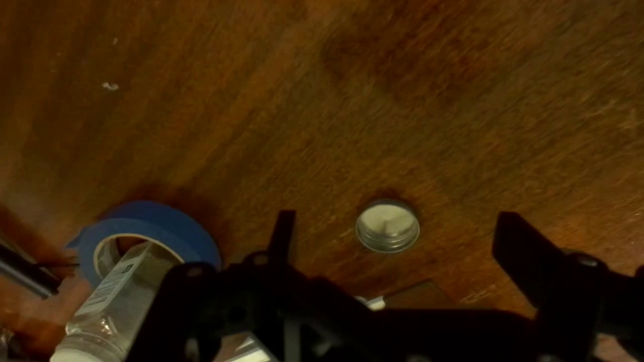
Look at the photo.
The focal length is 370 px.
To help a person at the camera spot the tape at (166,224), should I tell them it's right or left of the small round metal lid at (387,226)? left
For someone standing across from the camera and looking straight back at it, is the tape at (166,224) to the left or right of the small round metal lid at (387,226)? right
